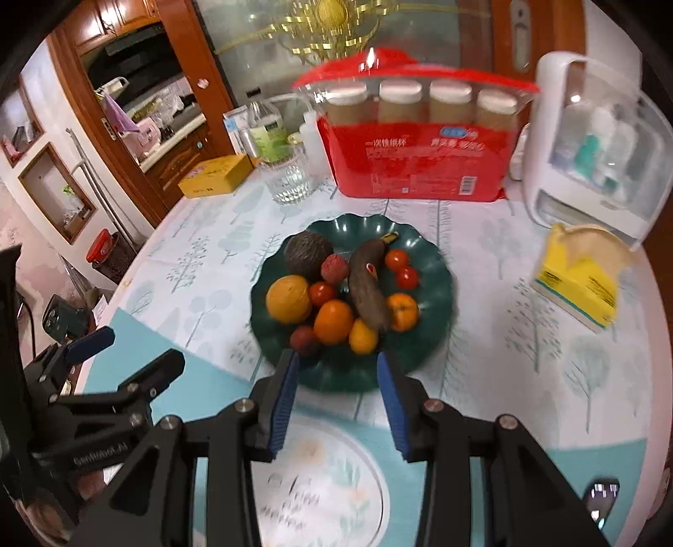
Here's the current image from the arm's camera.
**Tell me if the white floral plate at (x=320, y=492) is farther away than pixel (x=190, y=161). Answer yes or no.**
No

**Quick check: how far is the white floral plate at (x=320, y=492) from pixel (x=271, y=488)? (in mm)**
Approx. 53 mm

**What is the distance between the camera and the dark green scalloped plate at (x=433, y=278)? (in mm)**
Approx. 285 mm

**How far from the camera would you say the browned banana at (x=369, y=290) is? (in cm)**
Approx. 25.0 cm

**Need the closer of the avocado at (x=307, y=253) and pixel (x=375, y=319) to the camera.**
Pixel (x=375, y=319)

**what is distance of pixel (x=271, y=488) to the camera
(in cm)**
Approx. 20.6 cm

